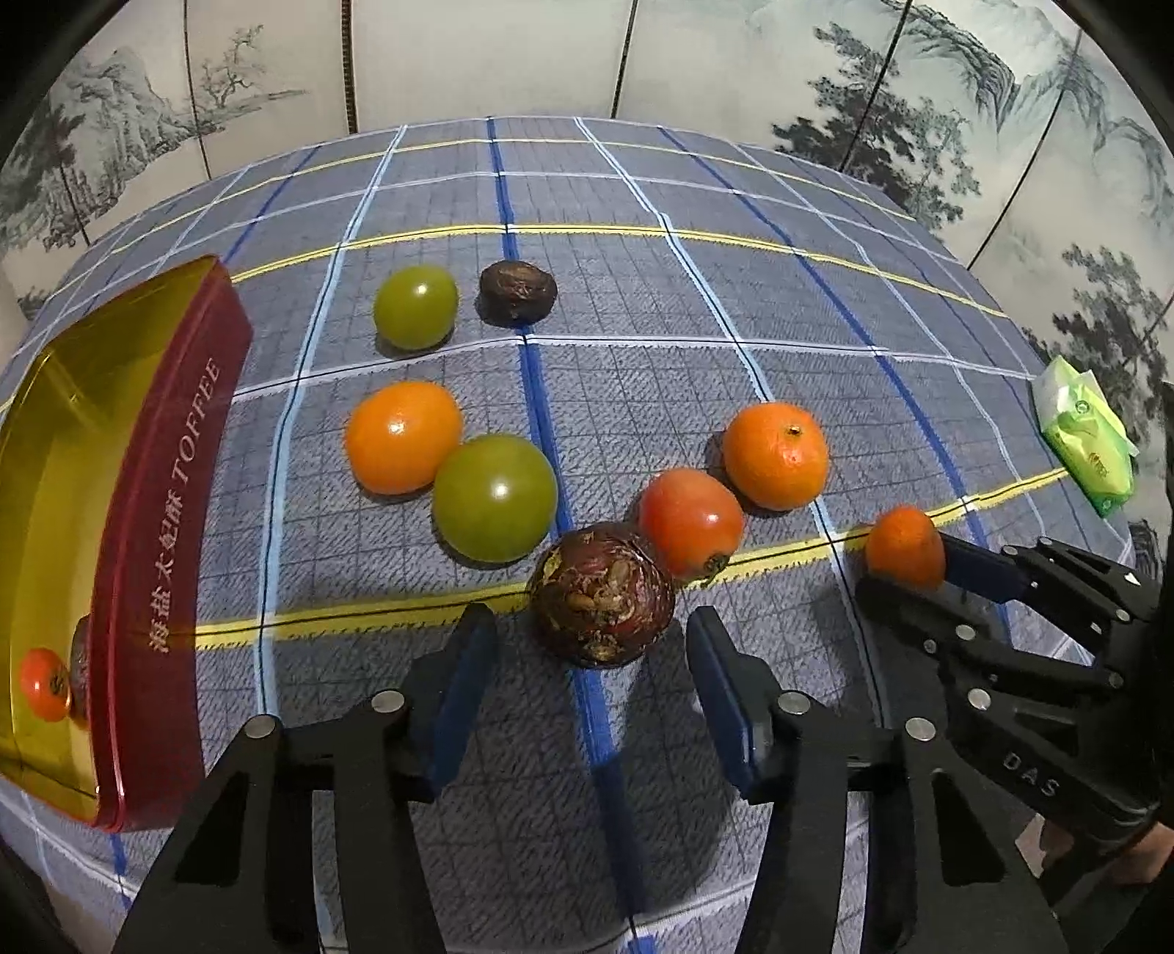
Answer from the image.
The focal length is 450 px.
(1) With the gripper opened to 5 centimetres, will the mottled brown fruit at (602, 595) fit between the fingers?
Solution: Yes
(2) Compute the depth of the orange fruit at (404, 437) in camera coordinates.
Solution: Close to 12.4 centimetres.
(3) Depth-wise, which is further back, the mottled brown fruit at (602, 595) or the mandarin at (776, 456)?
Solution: My answer is the mandarin.
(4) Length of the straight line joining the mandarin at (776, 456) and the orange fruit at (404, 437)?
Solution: It comes to 11.7 centimetres.
